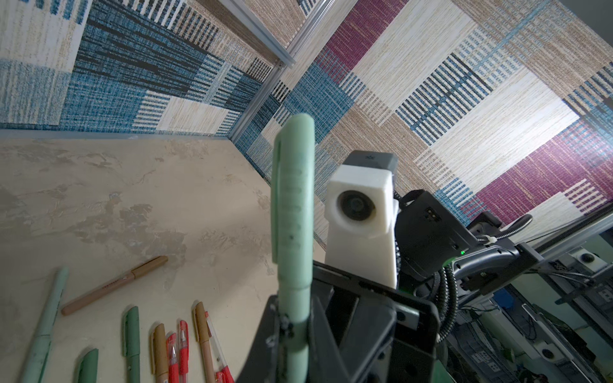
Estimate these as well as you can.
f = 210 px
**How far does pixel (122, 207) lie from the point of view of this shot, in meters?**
0.402 m

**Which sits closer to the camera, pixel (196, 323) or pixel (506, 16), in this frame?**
pixel (196, 323)

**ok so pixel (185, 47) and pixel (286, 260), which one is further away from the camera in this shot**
pixel (185, 47)

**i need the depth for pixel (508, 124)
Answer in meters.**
0.628 m

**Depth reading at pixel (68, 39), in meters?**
0.356 m

